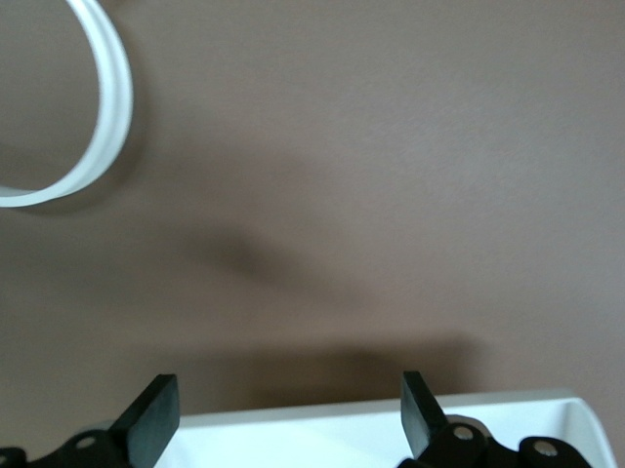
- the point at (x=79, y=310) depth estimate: 288 mm
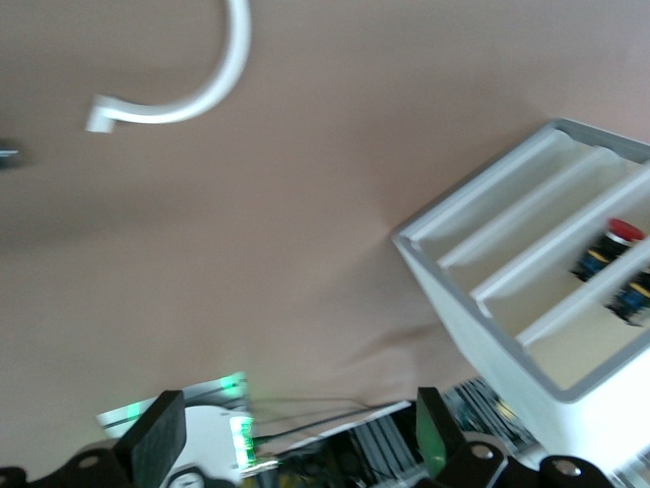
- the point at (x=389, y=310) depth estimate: 638 mm
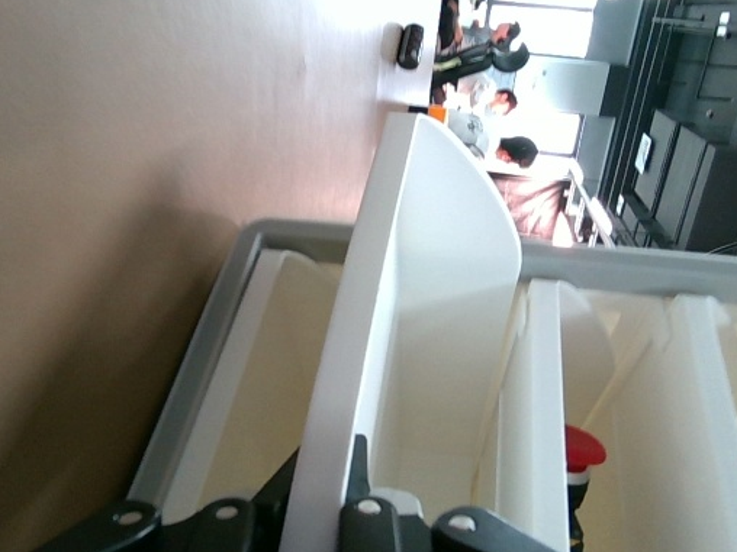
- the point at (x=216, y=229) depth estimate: 259 mm
